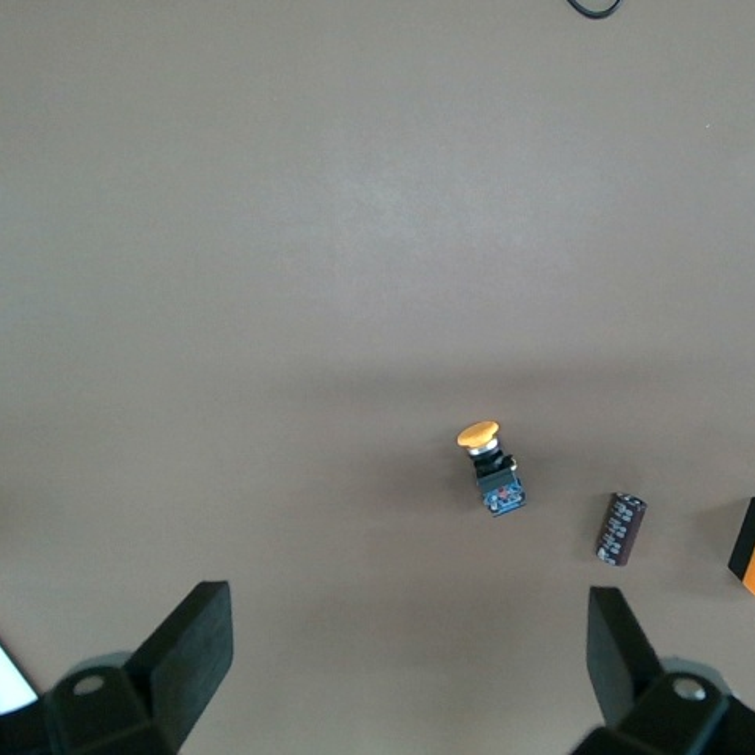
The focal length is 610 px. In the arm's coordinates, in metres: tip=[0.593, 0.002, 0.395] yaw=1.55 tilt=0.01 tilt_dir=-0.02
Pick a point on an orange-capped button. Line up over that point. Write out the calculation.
Orange-capped button: at (491, 469)
Going straight down, the gripper lands at: (439, 391)
Error right in the image ≈ 0.045 m
Error up in the image ≈ -0.067 m
Image right, in the arm's axes = (cos(yaw), sin(yaw)) = (cos(1.55), sin(1.55)) = (0.021, 1.000)
Image up, in the arm's axes = (-sin(yaw), cos(yaw)) = (-1.000, 0.021)
Move = error right × image right + error up × image up = 0.045 × (0.021, 1.000) + (-0.067) × (-1.000, 0.021) = (0.068, 0.044) m
New position = tip + move = (0.593, 0.002) + (0.068, 0.044) = (0.661, 0.046) m
Length of the move = √(0.068² + 0.044²) = 0.081 m
Already lined up (within 0.02 m)? 0.081 ≥ 0.02, so no
